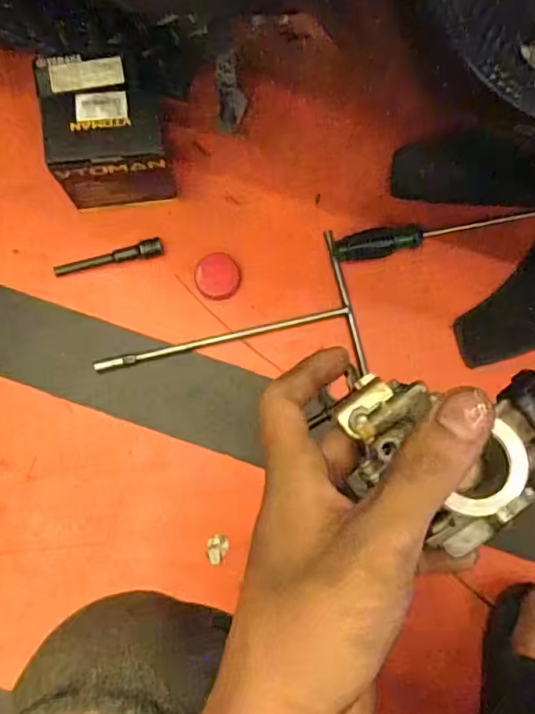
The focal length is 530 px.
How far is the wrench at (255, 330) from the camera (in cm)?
61.1
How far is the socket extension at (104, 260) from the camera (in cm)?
61.2
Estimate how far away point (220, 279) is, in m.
0.61
